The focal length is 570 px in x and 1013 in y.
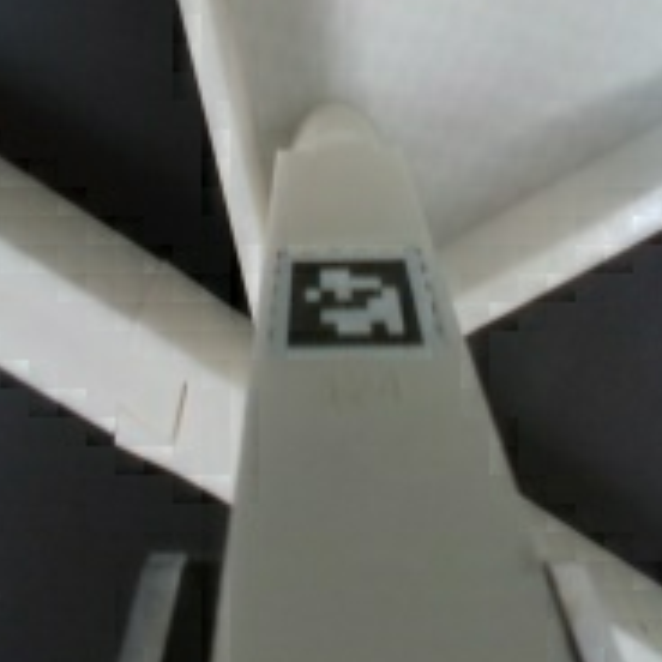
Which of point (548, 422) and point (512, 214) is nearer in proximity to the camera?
point (512, 214)

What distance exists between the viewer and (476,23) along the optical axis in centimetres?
16.5

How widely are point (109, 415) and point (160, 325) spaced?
0.066 ft

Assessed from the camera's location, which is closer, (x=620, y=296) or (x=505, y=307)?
(x=505, y=307)

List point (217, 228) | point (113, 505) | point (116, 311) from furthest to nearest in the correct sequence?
point (113, 505) → point (217, 228) → point (116, 311)

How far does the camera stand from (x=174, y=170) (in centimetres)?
17.5

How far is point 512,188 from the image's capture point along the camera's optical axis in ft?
0.576

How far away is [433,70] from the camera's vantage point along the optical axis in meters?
0.168

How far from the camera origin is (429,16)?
164mm

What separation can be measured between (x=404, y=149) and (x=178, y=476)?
0.099 meters

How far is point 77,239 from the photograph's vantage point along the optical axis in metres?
0.166

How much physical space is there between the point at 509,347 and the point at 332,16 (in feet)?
0.275

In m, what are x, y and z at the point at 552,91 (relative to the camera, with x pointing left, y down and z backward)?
(-0.066, -0.040, -0.170)

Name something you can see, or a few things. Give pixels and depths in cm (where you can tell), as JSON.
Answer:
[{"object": "leg", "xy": [361, 404]}, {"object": "tabletop", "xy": [455, 26], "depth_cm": 16.5}]

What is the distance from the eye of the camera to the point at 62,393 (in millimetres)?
158

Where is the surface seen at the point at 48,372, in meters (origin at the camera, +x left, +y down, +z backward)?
(0.078, 0.006, -0.157)

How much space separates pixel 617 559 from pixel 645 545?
0.011 m

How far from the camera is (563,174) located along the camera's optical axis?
17.5 cm
